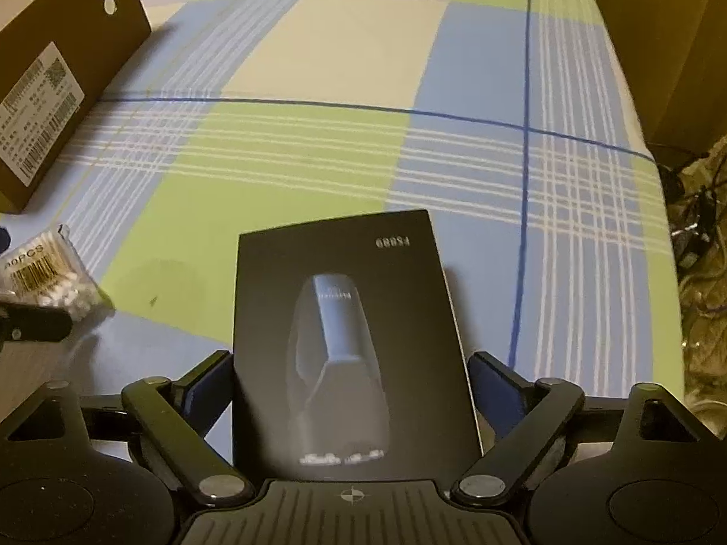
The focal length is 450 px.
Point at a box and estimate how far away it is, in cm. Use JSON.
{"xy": [351, 364], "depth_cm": 12.4}
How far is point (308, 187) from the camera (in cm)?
24.9
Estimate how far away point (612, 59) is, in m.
0.294
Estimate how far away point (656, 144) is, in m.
0.699
